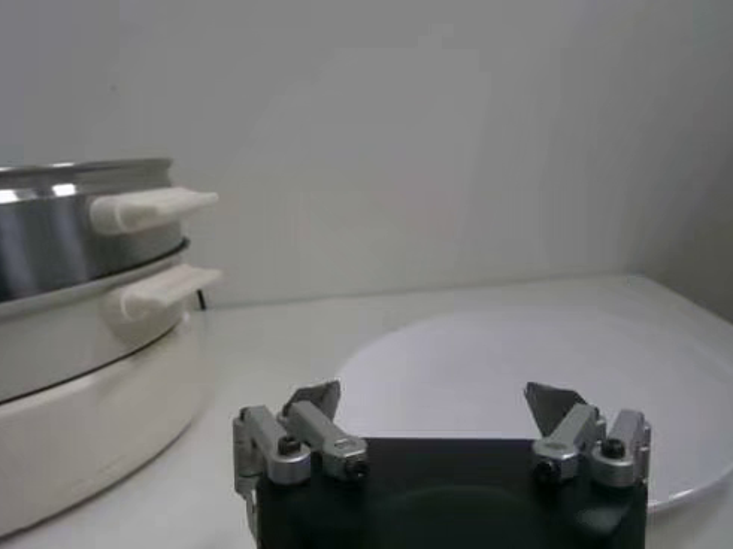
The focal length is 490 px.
> Please tell me whether point (144, 54) or point (723, 522) is farther from the camera.
It would be point (144, 54).
> Distance of point (290, 200) relative to point (723, 522)?
Roughly 24.0 in in a straight line.
> Is the gap between the camera and point (445, 81) smaller than 52 in? Return a boolean.
true
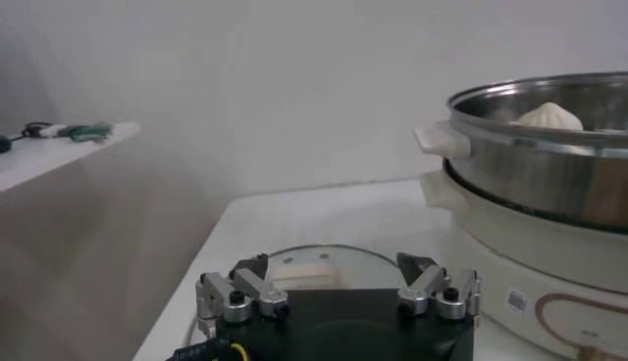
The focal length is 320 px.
> Please tell me whether point (283, 112) or point (44, 240) is farther from the camera.
It would be point (44, 240).
> Distance of point (192, 222) relative to point (44, 240)?
Roughly 15.4 in in a straight line.
> Is the gap between the camera and point (157, 159) smaller than 15 in? Return a boolean.
false
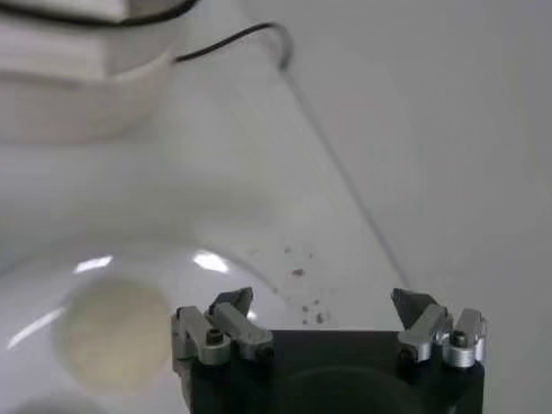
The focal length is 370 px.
> Please tell me whether point (195, 264) or point (391, 341) is farther from the camera.
It would be point (195, 264).
> Distance of point (440, 160) relative to point (363, 236)?
Roughly 5.5 in in a straight line.
> Is the gap between the camera and point (389, 280) smaller than 9.9 in? Return a boolean.
false
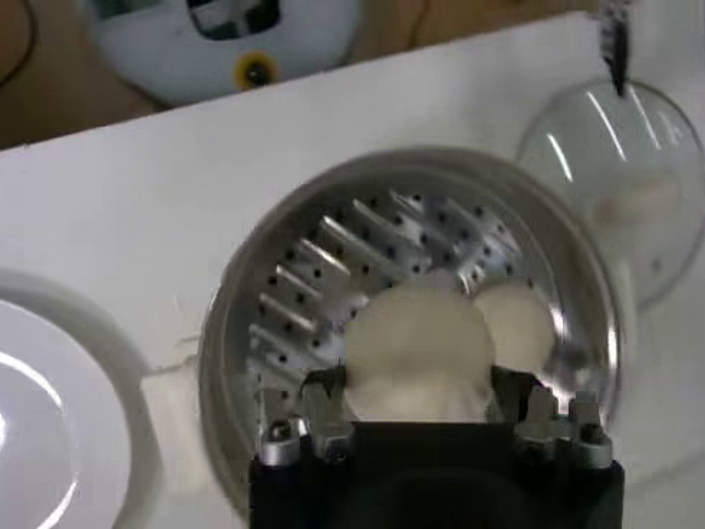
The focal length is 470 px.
> Please tell me whether point (15, 344) or point (279, 318) is farther from the camera.
It would be point (15, 344).
> Distance of point (56, 130) relative to point (615, 249)?
Roughly 47.8 in in a straight line.
> Is the gap between the camera and point (615, 249) smaller than 50 in? Return a boolean.
true
